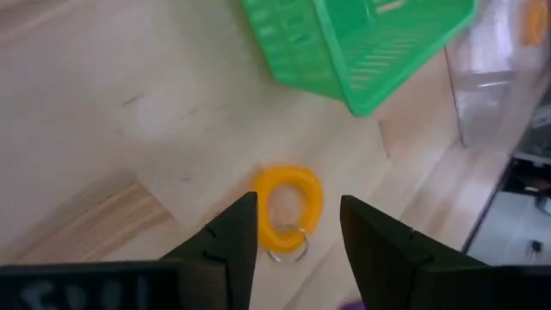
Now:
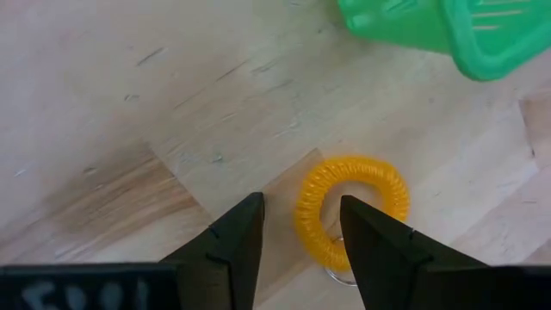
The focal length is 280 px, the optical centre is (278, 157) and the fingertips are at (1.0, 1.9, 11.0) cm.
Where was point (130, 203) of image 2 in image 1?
[118, 220]
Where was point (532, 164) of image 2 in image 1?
[388, 162]
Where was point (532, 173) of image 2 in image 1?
[389, 167]
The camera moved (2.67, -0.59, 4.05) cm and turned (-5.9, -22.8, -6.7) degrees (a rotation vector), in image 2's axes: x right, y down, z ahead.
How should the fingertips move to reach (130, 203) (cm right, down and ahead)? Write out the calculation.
Match in image 1: (118, 220)
Lens distortion: small
Corrected for the turn = (118, 220) rotated by (5.9, 22.8, 6.7) degrees = (241, 174)
Shift in x = 241 - 130 = 111 px
Pixels from centre = 241 - 278 = -37 px
Depth = (focal length * move right - pixels from centre * move ahead) / shift = (280 * 2.67 - (-37) * 4.05) / 111 = (747.6 - (-149.85)) / 111 = 897.45 / 111 = 8.1 cm
Right of the camera = (x - centre x) * depth / focal length = (130 - 278) * 8.1 / 280 = -4.3 cm
Down from the camera = (y - centre y) * depth / focal length = (203 - 157) * 8.1 / 280 = 1.3 cm
From the fingertips = (right, down, depth) - fingertips = (-4.3, 1.3, 8.1) - (1.0, 1.9, 11.0) = (-5.3, -0.6, -2.9) cm
Between the fingers? no
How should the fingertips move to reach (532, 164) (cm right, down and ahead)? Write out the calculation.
Match in image 1: (388, 162)
Lens distortion: too large to triangulate
Depth by eye: about 10.8 cm
Right of the camera: about 10.0 cm
Down from the camera: about 0.2 cm
From the fingertips = (right, down, depth) - fingertips = (10.0, 0.2, 10.8) - (1.0, 1.9, 11.0) = (9.0, -1.7, -0.2) cm
Between the fingers? no
